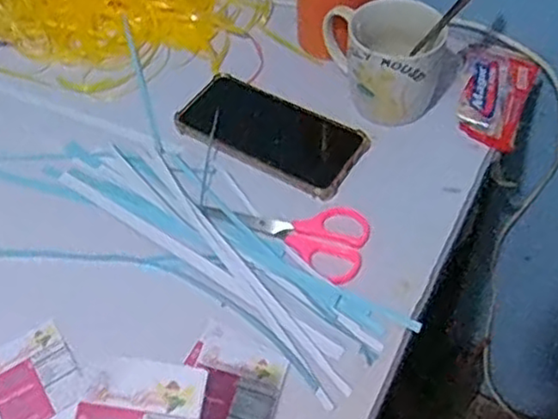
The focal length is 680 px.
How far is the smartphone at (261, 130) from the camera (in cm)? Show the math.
Edge pixels: (193, 97), (350, 171)
Actual span parallel to the image plane ≈ 15.6 cm
Span in pixels = √((350 - 193)² + (171 - 97)²) = 174 px
Depth = focal length × actual span / span in pixels = 680 × 15.6 / 174 = 61.0 cm
